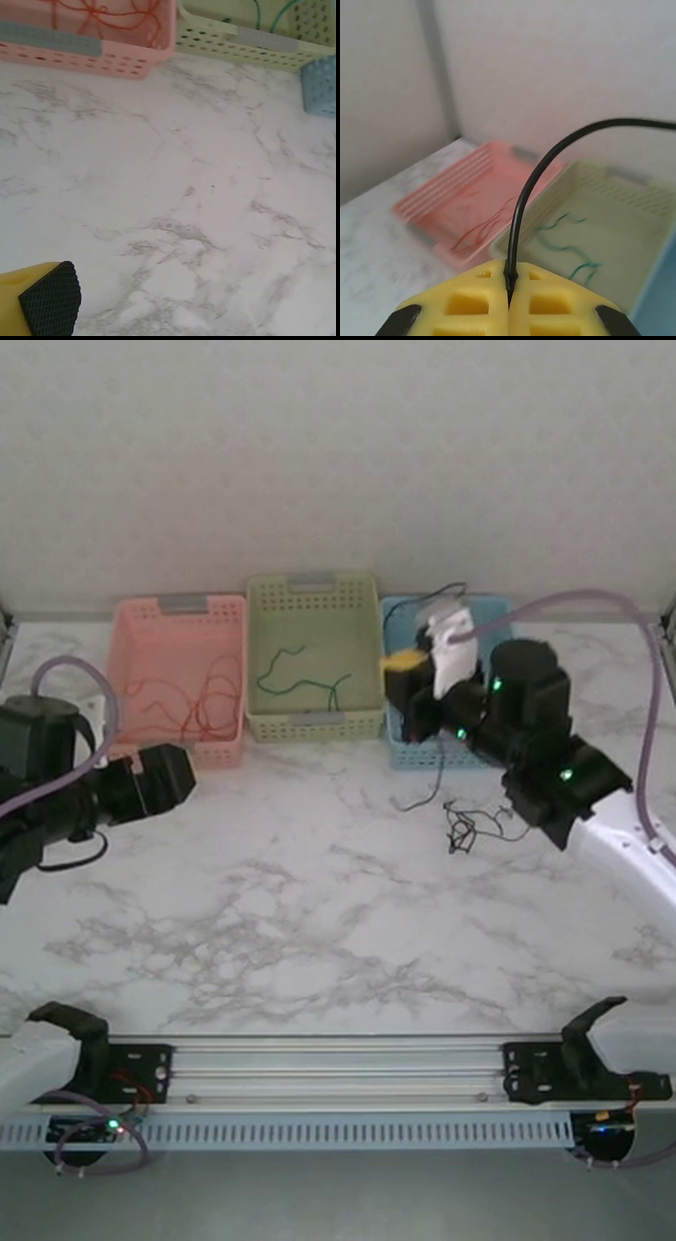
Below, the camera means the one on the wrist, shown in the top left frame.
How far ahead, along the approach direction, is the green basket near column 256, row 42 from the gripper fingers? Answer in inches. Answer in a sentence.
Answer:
The axial distance from the jaws to the green basket near column 256, row 42 is 12.8 in.
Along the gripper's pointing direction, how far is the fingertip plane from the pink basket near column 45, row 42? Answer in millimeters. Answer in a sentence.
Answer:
Ignoring sideways offset, the pink basket near column 45, row 42 is ahead of the fingertips along the gripper's axis by 219 mm.
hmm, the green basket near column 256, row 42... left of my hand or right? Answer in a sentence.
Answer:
With the gripper as reference, the green basket near column 256, row 42 sits to the right.
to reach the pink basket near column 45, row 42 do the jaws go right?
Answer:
no
